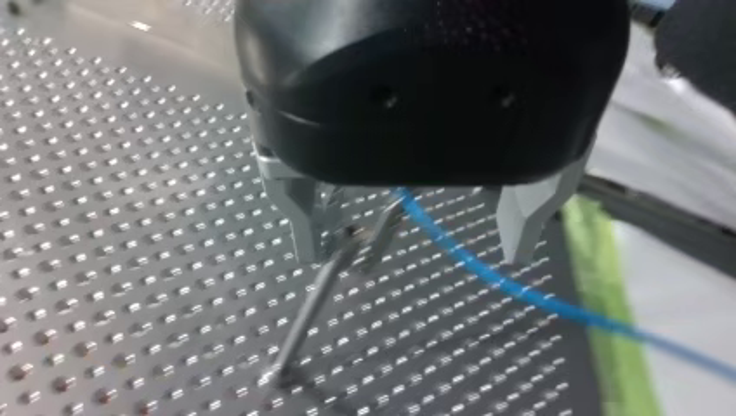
Guess how far the spot at pixel (68, 110) is from the lens. In cm, please.
The spot at pixel (68, 110) sits about 37.4 centimetres away.

Determine whether the perforated worktop located at (131, 215) is positioned farther from the camera than the thin post located at (304, 318).
Yes.

depth from camera for the spot at pixel (141, 85)
In cm, please.
The spot at pixel (141, 85) sits about 41.7 centimetres away.

Between the spot at pixel (483, 195) and the spot at pixel (629, 87), which is further from where the shot was taken?
The spot at pixel (629, 87) is further.

Which is further into the scene, the spot at pixel (353, 333) or the spot at pixel (639, 132)?
The spot at pixel (639, 132) is the more distant one.

